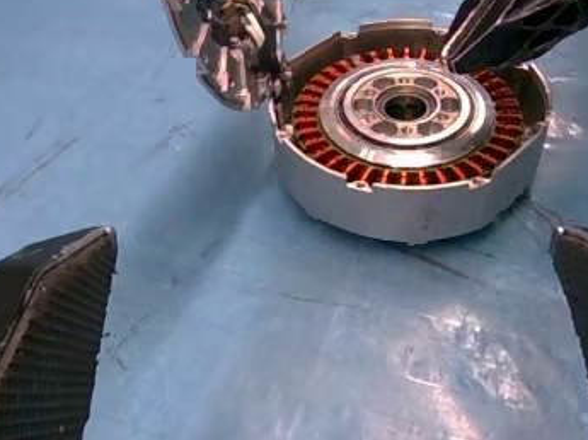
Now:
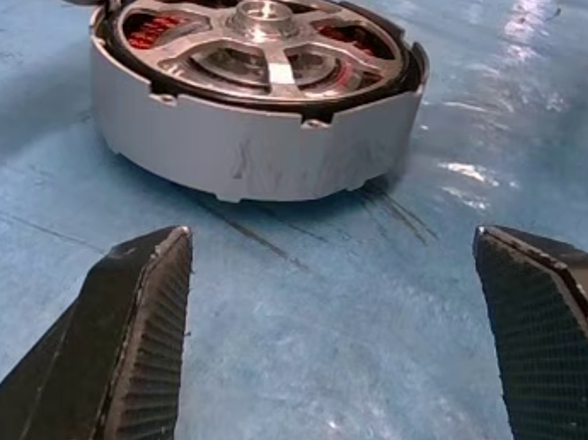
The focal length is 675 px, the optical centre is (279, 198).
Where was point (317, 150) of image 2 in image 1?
[482, 197]
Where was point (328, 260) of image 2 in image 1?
[499, 274]
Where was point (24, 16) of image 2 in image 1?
[172, 77]
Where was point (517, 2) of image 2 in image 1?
out of view
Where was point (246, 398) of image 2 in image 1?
[478, 404]
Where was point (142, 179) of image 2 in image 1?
[336, 230]
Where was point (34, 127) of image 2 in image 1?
[235, 198]
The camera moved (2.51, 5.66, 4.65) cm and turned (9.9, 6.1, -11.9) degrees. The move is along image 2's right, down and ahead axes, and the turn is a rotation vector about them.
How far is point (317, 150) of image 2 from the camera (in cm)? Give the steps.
Same point in image 1: (482, 197)
Lens distortion: small
Without the rotation = (482, 197) rotated by (-9.9, -6.1, 11.9) degrees = (393, 347)
Parallax in y = 347 - 150 = 197 px
Pixels from centre = 347 - 198 = 149 px
Depth = (focal length * move down - pixels from centre * move ahead) / parallax = (675 * 5.66 - 149 * 4.65) / 197 = (3820.5 - 692.85) / 197 = 3127.65 / 197 = 15.9 cm
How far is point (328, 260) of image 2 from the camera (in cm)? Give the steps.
Same point in image 1: (499, 274)
Lens distortion: small
Without the rotation = (499, 274) rotated by (-9.9, -6.1, 11.9) degrees = (397, 429)
Parallax in y = 429 - 260 = 169 px
Pixels from centre = 429 - 198 = 231 px
Depth = (focal length * move down - pixels from centre * move ahead) / parallax = (675 * 5.66 - 231 * 4.65) / 169 = (3820.5 - 1074.15) / 169 = 2746.35 / 169 = 16.3 cm
